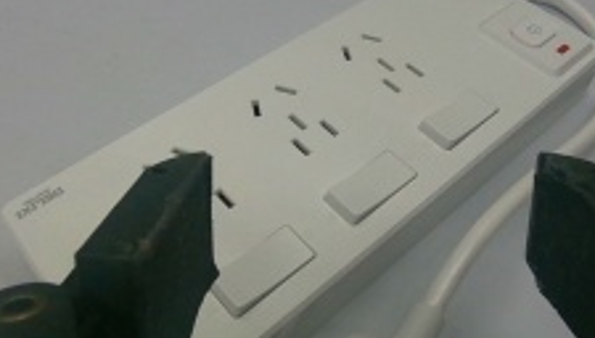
If I drew a straight line from the surface at [482, 54] to the long white power strip at [316, 138], how long would it be? Use a full sentence. Answer: The Euclidean distance from the surface at [482, 54] to the long white power strip at [316, 138] measures 79 mm.
Find the depth of the long white power strip at [316, 138]. Use a full sentence. Answer: The z-distance from the camera to the long white power strip at [316, 138] is 195 mm.
What's the distance to the surface at [403, 11] from the camera position? Use a full sentence. Answer: Relative to the camera, the surface at [403, 11] sits at a depth of 236 mm.
Which one is closer up, the surface at [519, 151] or the surface at [469, 326]? Use a full sentence. Answer: In this photo, of the surface at [519, 151] and the surface at [469, 326], the one closer to the camera is the surface at [469, 326].
Which of the two, the surface at [107, 257] or the surface at [482, 54], is further from the camera? Use a full sentence. Answer: Measured from the camera, the farther of the surface at [107, 257] and the surface at [482, 54] is the surface at [482, 54].
How much is the distance from the surface at [107, 257] to the surface at [519, 151]? Use a full sentence. Answer: The Euclidean distance from the surface at [107, 257] to the surface at [519, 151] measures 189 mm.
